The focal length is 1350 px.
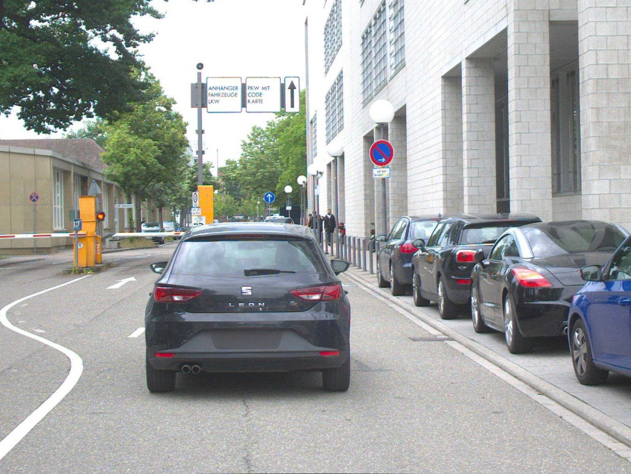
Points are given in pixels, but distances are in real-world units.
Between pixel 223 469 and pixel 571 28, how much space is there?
18.7 metres

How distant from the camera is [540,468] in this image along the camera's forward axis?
8.22 metres

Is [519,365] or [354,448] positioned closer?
[354,448]

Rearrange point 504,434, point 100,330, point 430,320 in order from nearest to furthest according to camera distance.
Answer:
point 504,434, point 100,330, point 430,320

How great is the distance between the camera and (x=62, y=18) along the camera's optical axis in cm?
5396

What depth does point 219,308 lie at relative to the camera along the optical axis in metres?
10.6

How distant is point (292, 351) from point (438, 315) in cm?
954

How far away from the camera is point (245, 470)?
8.14 metres

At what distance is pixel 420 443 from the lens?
9.09m

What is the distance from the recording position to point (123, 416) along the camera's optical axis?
10380 millimetres

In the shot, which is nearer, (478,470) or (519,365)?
(478,470)

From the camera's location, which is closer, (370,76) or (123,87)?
(123,87)

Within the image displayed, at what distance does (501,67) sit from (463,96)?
3.84 metres

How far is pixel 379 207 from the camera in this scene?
56800 mm

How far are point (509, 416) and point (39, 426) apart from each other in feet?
11.6

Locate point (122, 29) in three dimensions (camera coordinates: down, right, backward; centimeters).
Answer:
(-822, -770, -5374)

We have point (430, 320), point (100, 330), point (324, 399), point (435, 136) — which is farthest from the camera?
point (435, 136)

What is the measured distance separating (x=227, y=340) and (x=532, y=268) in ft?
14.7

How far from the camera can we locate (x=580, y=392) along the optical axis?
11377mm

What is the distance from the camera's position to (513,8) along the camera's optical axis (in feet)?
84.0

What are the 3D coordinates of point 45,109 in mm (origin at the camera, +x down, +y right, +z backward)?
(-5113, -10870, -54346)

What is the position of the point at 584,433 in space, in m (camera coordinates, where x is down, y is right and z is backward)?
(1.37, 1.89, -9.51)

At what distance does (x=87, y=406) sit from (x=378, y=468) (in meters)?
3.45
